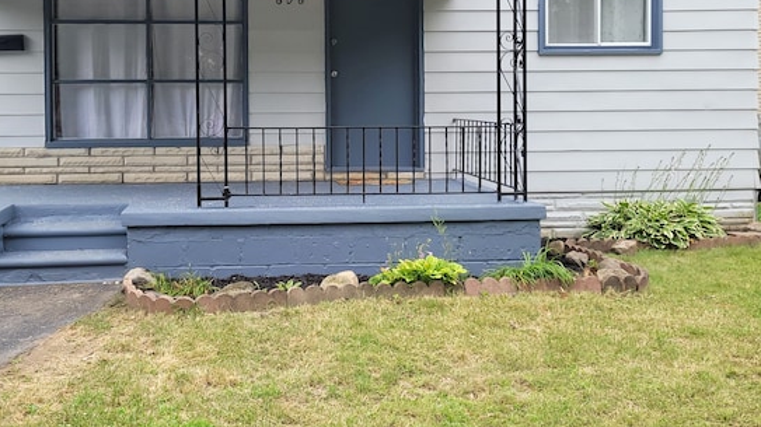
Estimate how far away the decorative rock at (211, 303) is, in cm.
434.8
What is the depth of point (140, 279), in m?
4.691
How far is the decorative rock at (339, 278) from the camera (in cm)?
468.4
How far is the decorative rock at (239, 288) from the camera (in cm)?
460.2
